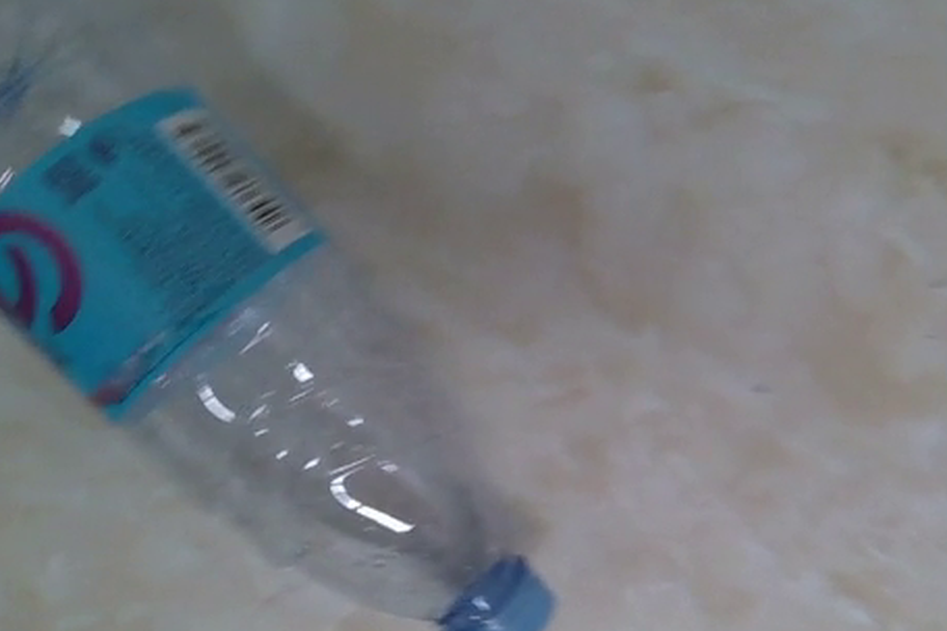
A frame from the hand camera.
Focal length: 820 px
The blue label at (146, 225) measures 64 millimeters across.
